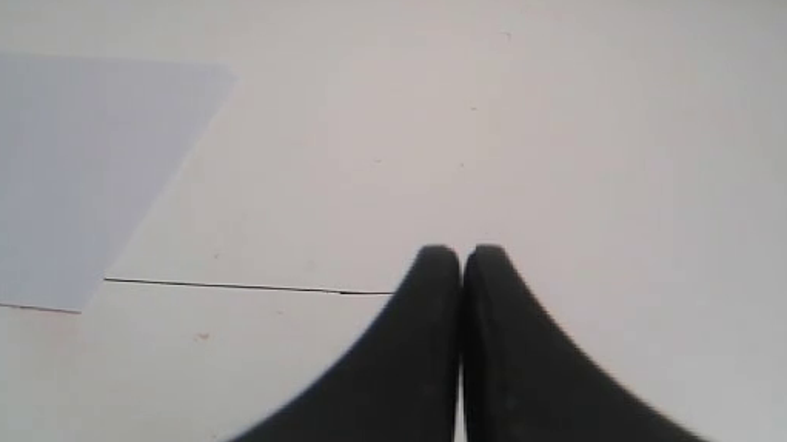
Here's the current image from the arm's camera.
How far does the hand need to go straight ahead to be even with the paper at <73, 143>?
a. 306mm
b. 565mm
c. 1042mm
a
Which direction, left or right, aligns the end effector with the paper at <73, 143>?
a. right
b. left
b
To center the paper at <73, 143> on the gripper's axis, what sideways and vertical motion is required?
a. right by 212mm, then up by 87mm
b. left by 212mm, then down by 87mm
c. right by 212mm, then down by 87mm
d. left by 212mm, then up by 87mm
b
